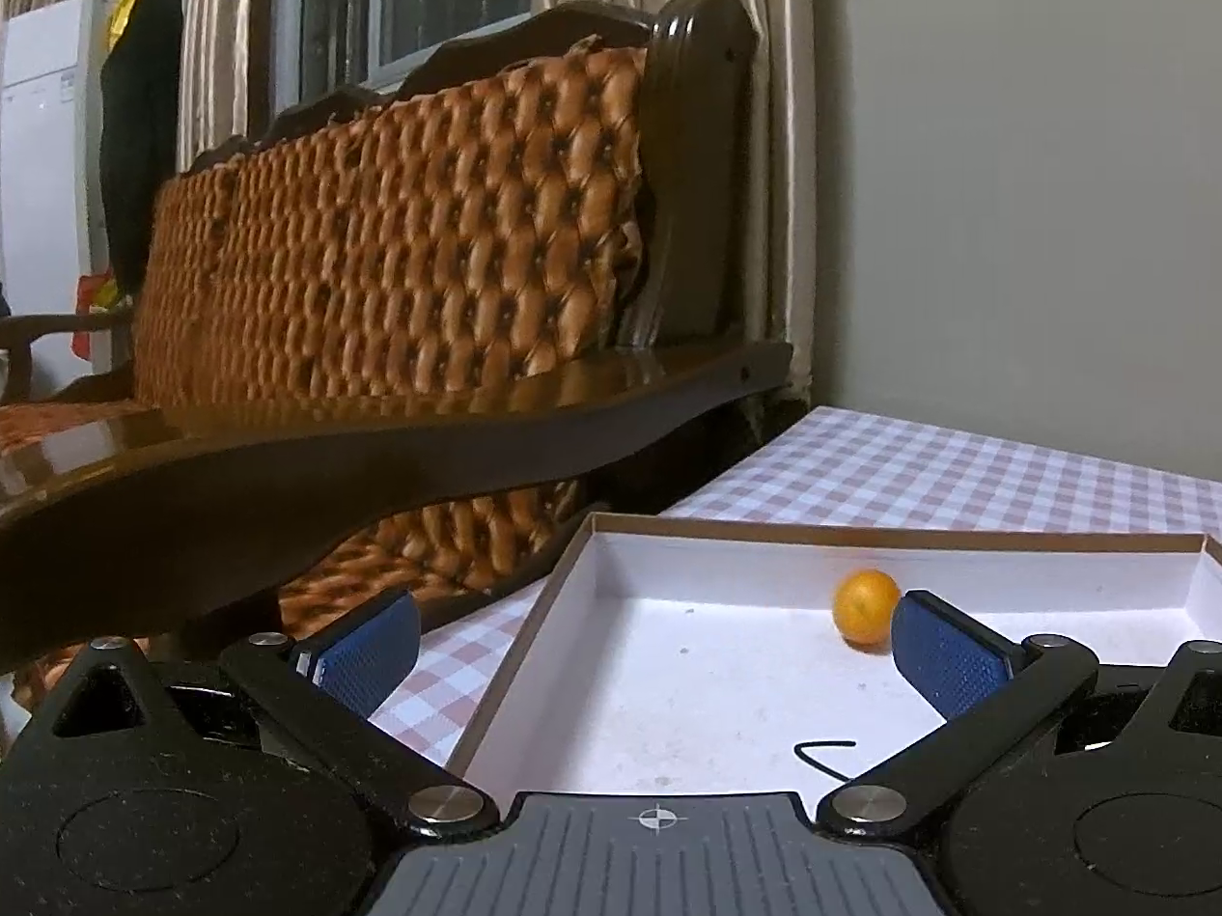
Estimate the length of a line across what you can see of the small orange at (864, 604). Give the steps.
Physical span ≈ 3.5 cm
Edge pixels: (853, 644), (874, 569)
Span in pixels = √((874 − 853)² + (644 − 569)²) = 78 px
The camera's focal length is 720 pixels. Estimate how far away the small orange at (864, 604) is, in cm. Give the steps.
Distance from the camera = focal length × physical span / span in pixels = 720 × 3.5 / 78 = 32.3 cm
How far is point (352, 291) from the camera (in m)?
0.821
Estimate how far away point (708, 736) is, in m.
0.253
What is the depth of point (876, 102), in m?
0.626
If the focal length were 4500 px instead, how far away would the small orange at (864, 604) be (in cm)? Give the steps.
Distance from the camera = focal length × physical span / span in pixels = 4500 × 3.5 / 78 = 201.9 cm
